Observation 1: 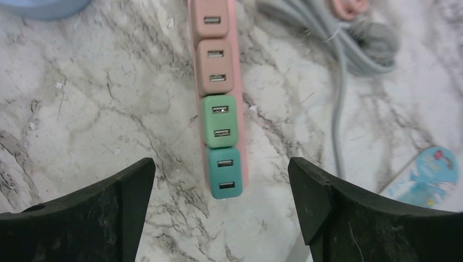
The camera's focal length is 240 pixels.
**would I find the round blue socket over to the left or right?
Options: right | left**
left

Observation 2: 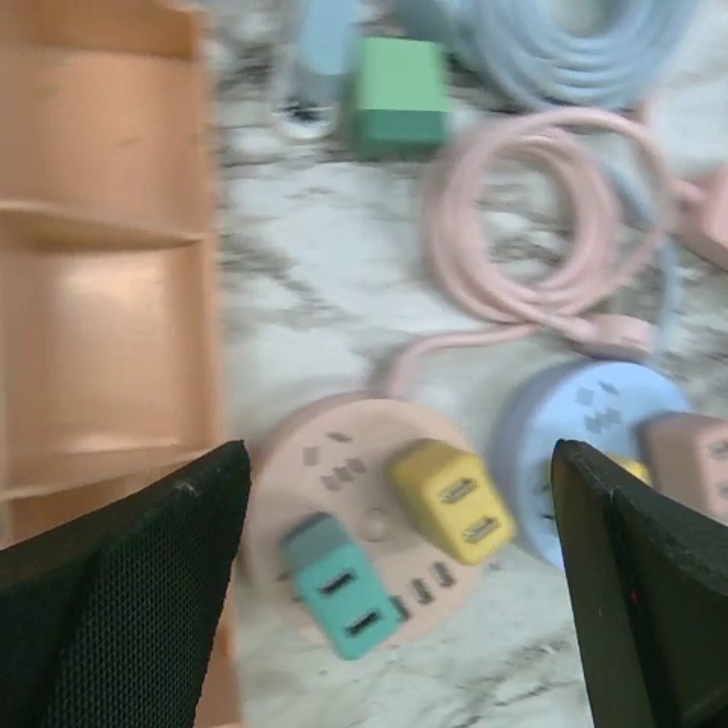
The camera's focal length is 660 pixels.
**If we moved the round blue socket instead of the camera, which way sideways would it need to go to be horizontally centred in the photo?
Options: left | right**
left

